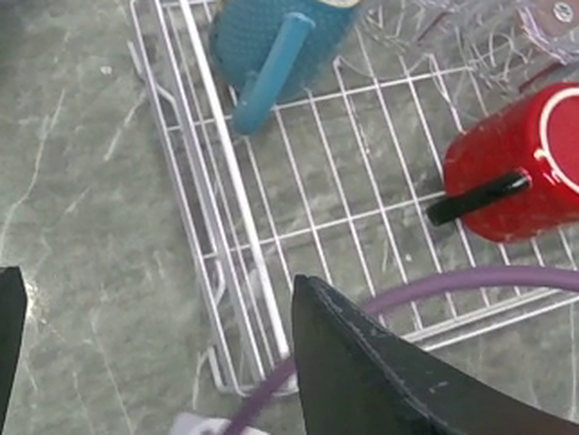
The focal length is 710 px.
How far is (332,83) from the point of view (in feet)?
1.792

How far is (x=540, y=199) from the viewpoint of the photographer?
1.448 ft

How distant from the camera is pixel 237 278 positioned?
46.7cm

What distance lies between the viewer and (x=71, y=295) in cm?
44.2

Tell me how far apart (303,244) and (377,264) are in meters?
0.058

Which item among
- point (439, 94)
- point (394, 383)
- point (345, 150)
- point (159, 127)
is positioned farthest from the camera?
point (439, 94)

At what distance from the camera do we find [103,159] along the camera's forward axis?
47.0 cm

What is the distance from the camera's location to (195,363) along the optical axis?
462 millimetres

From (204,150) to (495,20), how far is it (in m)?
0.206

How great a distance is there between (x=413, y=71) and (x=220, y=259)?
0.227m

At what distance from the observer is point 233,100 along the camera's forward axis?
0.506 meters

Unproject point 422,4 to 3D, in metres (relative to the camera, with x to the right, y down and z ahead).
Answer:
(0.077, -0.125, 0.428)

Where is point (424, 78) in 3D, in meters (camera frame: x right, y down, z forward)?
(0.104, -0.110, 0.574)

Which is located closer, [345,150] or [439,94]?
[345,150]

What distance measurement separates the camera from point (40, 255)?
44.0cm

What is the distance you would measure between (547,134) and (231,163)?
7.69 inches

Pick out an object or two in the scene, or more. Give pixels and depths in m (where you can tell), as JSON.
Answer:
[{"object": "white wire-grid dish rack", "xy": [332, 221]}, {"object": "red glazed mug", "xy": [540, 156], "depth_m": 0.431}]

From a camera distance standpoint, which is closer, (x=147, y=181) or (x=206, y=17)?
(x=147, y=181)
